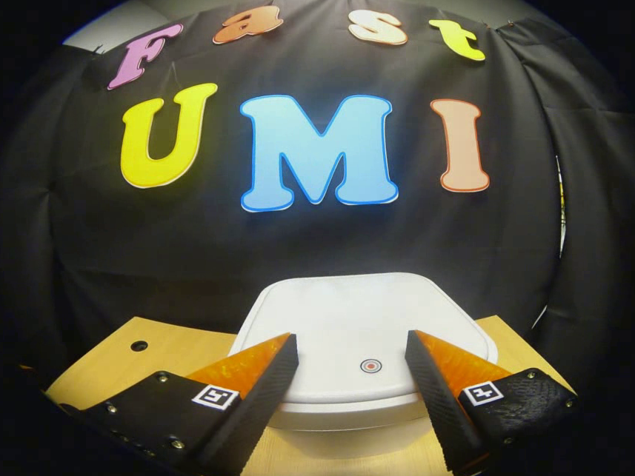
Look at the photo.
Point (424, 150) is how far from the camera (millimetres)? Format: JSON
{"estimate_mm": 480}

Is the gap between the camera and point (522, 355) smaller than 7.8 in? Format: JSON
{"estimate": false}

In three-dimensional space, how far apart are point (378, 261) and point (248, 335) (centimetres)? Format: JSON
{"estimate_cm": 41.4}

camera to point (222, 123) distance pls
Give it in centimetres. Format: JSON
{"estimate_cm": 45.2}

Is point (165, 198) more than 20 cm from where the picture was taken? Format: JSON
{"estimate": true}

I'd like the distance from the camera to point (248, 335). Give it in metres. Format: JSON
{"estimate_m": 0.177}

